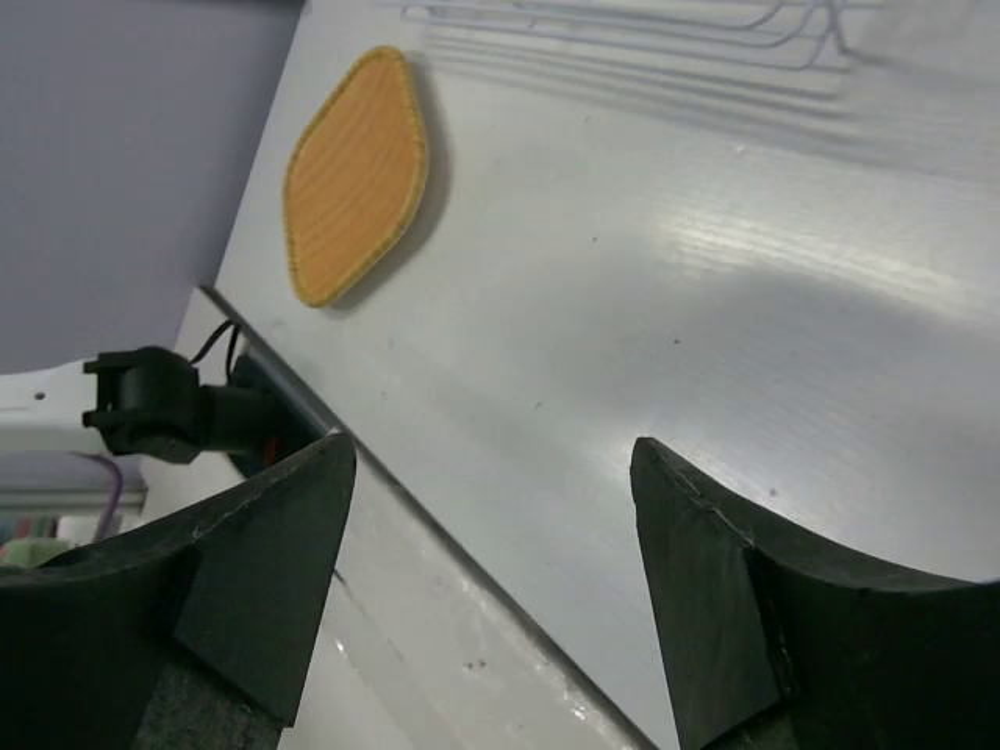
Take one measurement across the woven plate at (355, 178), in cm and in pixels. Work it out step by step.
True span ≈ 21.4 cm
Edge pixels: (297, 295), (409, 72)
Apparent span = √((409 − 297)² + (295 − 72)²) = 250 px
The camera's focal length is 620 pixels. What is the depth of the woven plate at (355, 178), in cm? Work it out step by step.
Distance = focal length × true span ÷ apparent span = 620 × 21.4 ÷ 250 = 53.1 cm
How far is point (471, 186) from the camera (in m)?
0.45
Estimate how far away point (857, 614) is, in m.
0.05
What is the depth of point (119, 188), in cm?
69.5
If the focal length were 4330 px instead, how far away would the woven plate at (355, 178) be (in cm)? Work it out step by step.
Distance = focal length × true span ÷ apparent span = 4330 × 21.4 ÷ 250 = 370.6 cm
